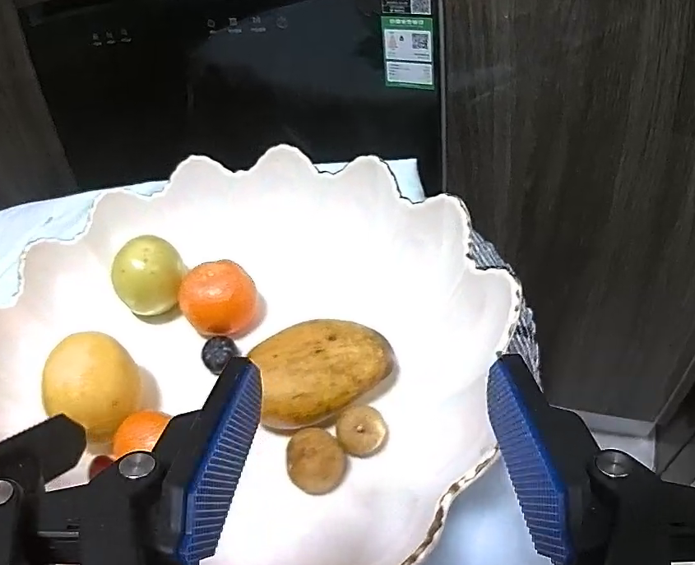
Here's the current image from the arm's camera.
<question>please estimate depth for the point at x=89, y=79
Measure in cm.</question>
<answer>Maybe 56.5 centimetres.</answer>
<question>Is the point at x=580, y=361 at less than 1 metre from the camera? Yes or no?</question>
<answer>Yes.</answer>
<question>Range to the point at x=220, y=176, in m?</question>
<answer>Looks like 0.320 metres.</answer>
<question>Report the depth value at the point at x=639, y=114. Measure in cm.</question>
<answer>Looks like 34.9 centimetres.</answer>
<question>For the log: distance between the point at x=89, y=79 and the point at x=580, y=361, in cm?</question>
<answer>It comes to 72.6 centimetres.</answer>
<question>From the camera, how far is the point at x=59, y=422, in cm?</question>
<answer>12.6 centimetres.</answer>
